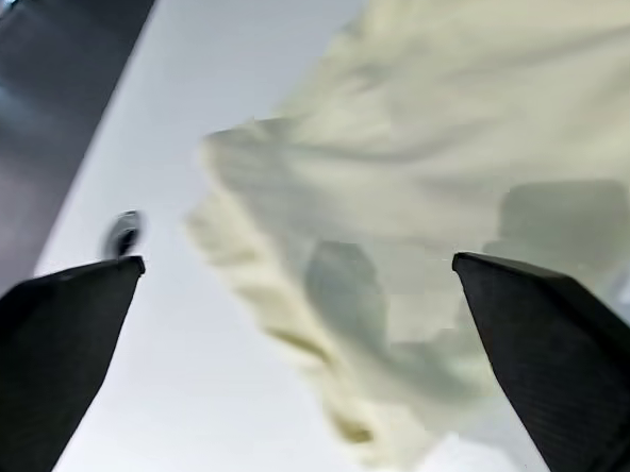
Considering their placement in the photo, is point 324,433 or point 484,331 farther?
point 324,433

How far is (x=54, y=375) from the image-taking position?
6.4 centimetres

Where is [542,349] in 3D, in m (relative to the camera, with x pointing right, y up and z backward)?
(0.045, -0.022, -0.062)

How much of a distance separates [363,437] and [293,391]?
4.7 centimetres

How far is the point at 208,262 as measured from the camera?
0.25 meters

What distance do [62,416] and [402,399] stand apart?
11.9cm

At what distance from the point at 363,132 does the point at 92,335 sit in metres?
0.19

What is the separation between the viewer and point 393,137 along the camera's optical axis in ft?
0.67

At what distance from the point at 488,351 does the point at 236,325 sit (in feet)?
0.55

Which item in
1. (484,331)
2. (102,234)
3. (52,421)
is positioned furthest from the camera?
(102,234)

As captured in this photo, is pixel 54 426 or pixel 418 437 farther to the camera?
pixel 418 437

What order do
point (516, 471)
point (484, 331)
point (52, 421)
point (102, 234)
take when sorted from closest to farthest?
1. point (52, 421)
2. point (484, 331)
3. point (516, 471)
4. point (102, 234)

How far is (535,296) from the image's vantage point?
0.06 meters

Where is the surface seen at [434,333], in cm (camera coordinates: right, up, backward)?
(4.9, -4.0, -12.7)

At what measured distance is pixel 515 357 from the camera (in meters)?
0.07

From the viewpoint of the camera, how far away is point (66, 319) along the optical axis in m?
0.07

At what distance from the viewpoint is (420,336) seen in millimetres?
129

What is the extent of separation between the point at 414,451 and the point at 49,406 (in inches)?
5.12

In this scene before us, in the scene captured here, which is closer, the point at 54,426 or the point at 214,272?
the point at 54,426

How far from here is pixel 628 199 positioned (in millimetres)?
135

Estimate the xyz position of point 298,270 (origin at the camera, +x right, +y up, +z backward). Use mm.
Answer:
(-9, -18, -168)

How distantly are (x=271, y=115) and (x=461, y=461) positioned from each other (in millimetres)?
273

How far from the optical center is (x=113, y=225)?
0.34 meters
